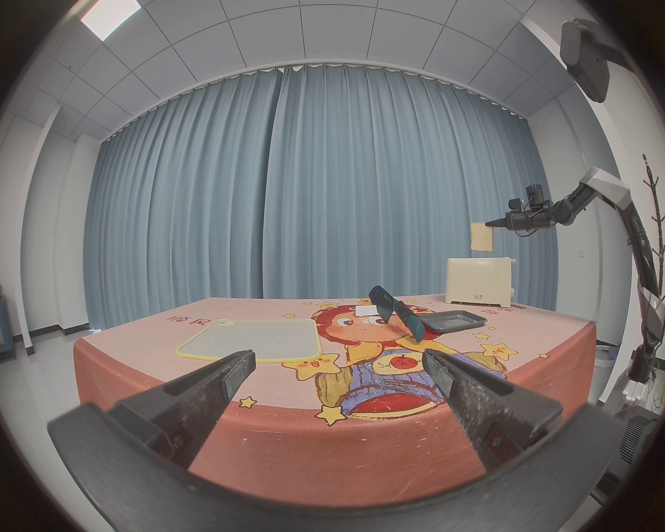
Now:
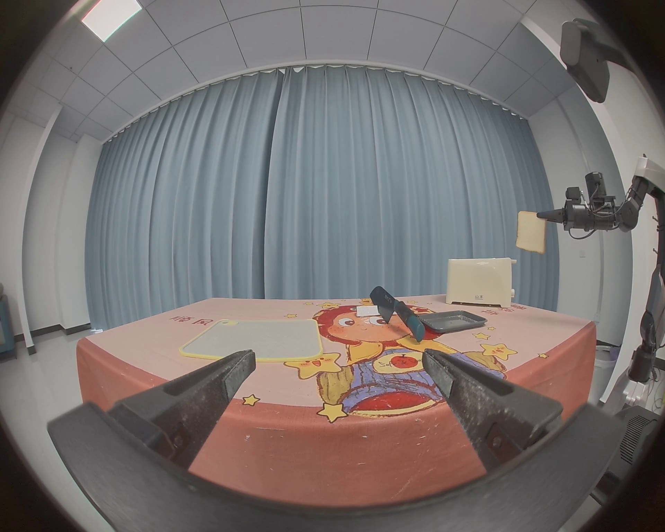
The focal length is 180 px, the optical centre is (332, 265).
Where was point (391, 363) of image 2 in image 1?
[390, 363]
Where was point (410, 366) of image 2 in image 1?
[410, 367]
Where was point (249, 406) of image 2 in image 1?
[246, 408]
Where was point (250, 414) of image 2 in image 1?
[247, 417]
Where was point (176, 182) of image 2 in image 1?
[174, 181]
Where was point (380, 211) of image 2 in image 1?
[379, 210]
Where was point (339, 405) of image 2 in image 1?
[337, 408]
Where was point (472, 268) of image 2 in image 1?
[471, 267]
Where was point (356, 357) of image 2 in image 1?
[355, 358]
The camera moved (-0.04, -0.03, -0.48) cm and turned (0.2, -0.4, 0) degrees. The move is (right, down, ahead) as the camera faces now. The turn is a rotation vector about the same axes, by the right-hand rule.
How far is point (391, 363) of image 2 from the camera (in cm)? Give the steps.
Same point in image 1: (390, 363)
Lens distortion: too large to triangulate
Depth by eye: about 24.0 cm
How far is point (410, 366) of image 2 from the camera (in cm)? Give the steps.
Same point in image 1: (410, 367)
Lens distortion: too large to triangulate
Depth by eye: about 22.4 cm
